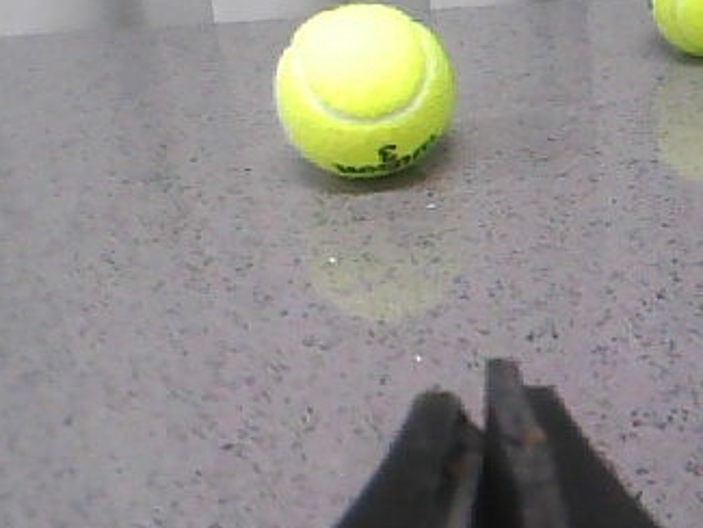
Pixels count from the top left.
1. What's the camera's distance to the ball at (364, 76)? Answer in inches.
14.9 in
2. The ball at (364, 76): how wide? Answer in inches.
2.6 in
